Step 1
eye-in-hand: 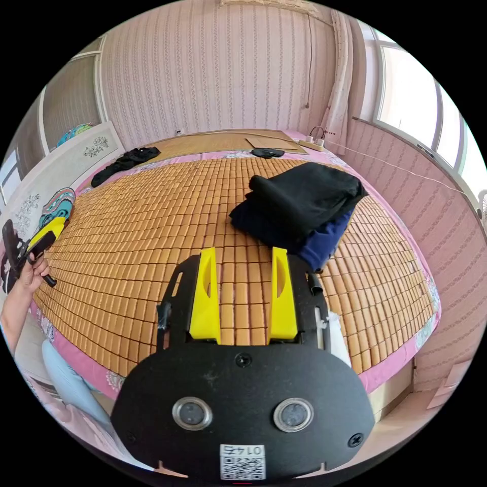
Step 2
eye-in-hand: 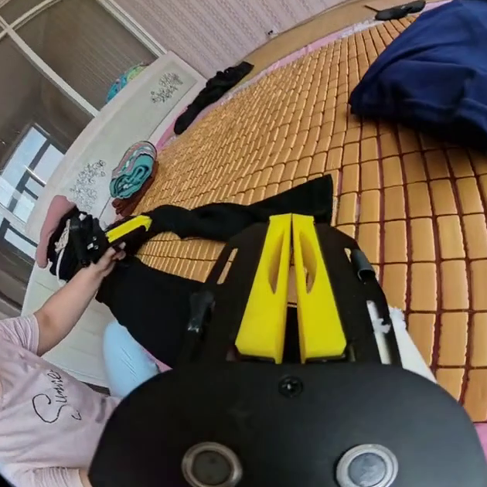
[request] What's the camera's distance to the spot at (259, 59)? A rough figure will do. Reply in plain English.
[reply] Roughly 92 centimetres.
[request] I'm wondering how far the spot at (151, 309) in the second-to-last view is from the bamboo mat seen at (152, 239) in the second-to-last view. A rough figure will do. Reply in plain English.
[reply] About 18 centimetres apart.
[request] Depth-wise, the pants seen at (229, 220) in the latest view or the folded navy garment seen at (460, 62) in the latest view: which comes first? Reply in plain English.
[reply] That would be the folded navy garment.
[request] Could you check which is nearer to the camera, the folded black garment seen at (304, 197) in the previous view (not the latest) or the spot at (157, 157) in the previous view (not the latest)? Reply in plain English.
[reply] The folded black garment seen at (304, 197) in the previous view (not the latest), I think.
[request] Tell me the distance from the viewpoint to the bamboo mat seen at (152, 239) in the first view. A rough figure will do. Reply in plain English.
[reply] Roughly 32 centimetres from the viewpoint.
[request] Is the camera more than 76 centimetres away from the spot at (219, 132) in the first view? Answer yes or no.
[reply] yes
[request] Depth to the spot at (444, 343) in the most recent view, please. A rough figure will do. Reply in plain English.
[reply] Estimated at 10 centimetres.
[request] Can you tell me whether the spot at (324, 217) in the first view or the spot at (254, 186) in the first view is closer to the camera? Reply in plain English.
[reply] The spot at (324, 217) in the first view is closer.
